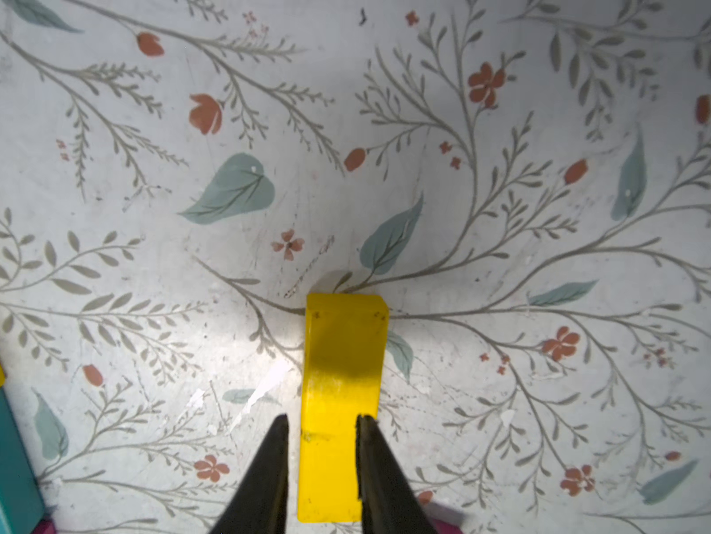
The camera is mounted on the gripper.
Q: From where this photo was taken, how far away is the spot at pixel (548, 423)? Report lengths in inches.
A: 6.0 inches
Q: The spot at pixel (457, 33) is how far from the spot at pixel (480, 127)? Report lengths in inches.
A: 1.2 inches
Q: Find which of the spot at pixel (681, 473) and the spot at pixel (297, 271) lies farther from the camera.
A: the spot at pixel (681, 473)
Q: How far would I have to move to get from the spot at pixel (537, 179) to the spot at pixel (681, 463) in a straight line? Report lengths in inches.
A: 6.6 inches
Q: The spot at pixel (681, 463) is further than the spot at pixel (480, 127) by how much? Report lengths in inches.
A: 2.4 inches
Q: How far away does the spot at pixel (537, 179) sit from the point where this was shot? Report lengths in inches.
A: 4.8 inches
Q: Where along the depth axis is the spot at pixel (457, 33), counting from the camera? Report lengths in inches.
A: 4.1 inches
